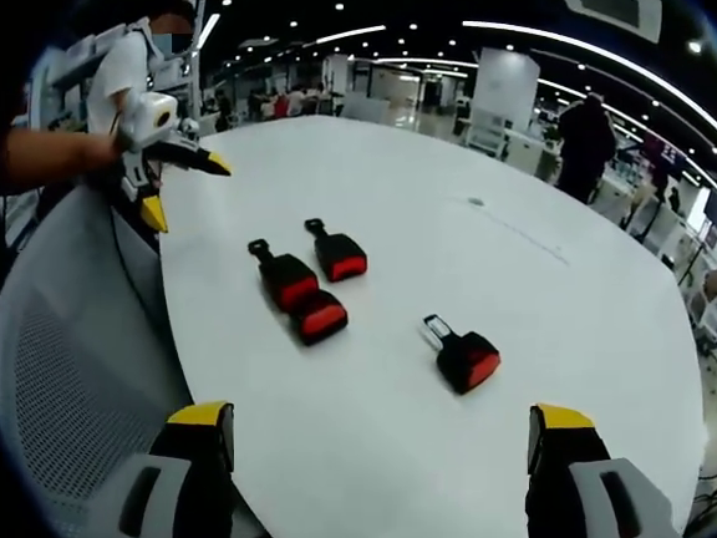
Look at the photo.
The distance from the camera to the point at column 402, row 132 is forty-six inches.
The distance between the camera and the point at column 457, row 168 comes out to thirty inches.
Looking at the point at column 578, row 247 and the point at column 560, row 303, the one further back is the point at column 578, row 247.
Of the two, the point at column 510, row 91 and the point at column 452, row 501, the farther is the point at column 510, row 91.
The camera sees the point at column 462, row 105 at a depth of one hundred sixty-four inches.
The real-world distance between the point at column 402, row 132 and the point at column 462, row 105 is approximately one hundred seventy inches.
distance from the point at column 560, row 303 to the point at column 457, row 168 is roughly twenty-three inches
